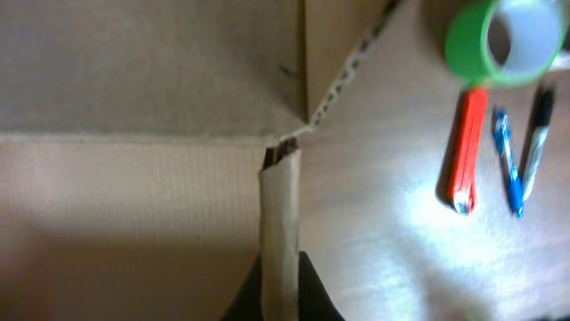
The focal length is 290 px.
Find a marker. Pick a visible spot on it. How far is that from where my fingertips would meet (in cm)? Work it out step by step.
Where the fingertips would meet: pixel (283, 263), depth ≈ 9.5 cm
Marker: pixel (545, 102), depth ≈ 34.6 cm
Forward = object depth − fingertip depth = 34.6 − 9.5 = 25.1 cm
Right of the fingertips ≈ 31.5 cm
Down from the fingertips ≈ -10.5 cm
Total distance = √(forward² + right² + down²) = √(25.1² + 31.5² + (-10.5)²) = 41.6 cm
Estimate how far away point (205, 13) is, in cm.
13.0
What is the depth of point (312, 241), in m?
0.342
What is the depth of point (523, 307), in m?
0.409
